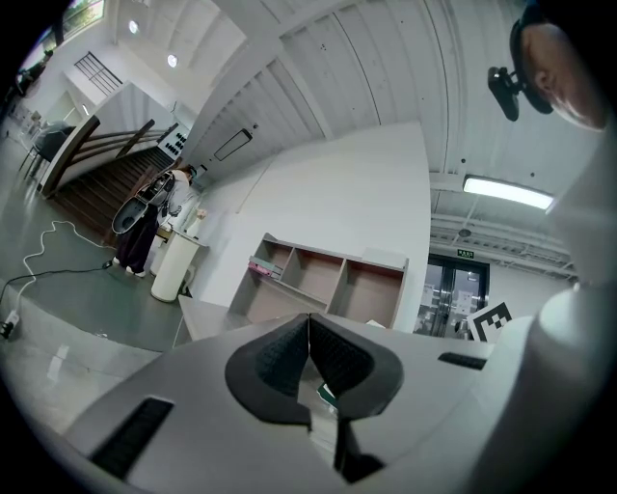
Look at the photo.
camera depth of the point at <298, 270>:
86.0 centimetres.
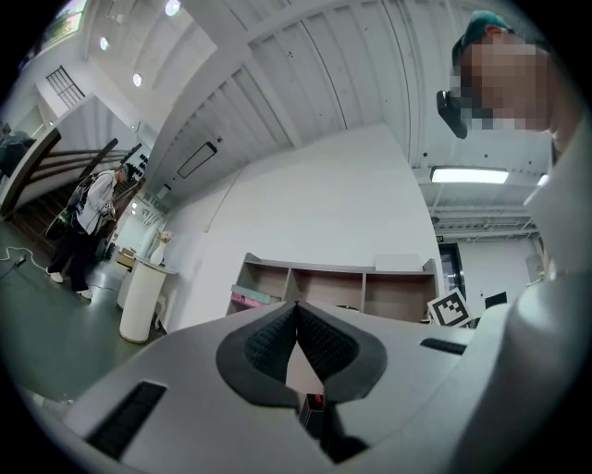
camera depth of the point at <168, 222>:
303.6 centimetres.
